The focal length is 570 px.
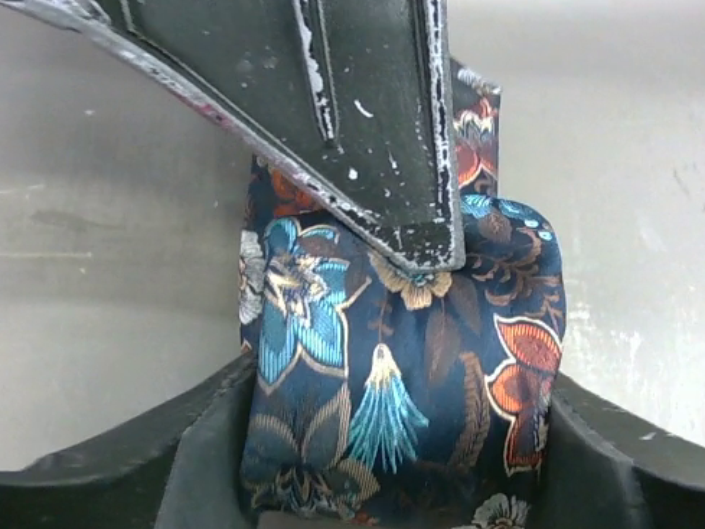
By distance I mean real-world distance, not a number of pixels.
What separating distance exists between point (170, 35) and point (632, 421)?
100mm

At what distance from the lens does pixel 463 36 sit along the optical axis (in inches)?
7.86

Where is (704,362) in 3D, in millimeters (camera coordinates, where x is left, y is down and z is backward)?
(-104, 29, -158)

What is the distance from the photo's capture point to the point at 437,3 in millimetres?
102

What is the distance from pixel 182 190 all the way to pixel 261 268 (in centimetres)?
7.0

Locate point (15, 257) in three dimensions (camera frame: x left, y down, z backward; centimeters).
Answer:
(9.5, -0.2, -16.3)

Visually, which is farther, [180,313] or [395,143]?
[180,313]

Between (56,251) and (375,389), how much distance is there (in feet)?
0.365

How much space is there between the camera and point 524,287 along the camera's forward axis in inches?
4.34

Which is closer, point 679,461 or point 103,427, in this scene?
point 679,461

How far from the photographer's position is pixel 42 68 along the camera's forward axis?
188mm

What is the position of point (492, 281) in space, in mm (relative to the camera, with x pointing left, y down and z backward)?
(-28, 4, -111)

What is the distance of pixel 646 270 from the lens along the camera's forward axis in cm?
16.9

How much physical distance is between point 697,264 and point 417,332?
0.116 metres

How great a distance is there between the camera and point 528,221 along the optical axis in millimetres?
118

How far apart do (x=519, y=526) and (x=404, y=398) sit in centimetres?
3.7

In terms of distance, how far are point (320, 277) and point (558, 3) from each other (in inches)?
6.40

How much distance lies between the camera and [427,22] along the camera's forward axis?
103mm

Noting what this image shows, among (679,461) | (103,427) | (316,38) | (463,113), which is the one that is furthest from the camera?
(463,113)

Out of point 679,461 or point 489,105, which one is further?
point 489,105

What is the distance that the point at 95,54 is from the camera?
19.1cm

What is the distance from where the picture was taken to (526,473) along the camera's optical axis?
102 millimetres

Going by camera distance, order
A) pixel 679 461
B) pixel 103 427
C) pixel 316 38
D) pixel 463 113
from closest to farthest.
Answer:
pixel 679 461, pixel 316 38, pixel 103 427, pixel 463 113
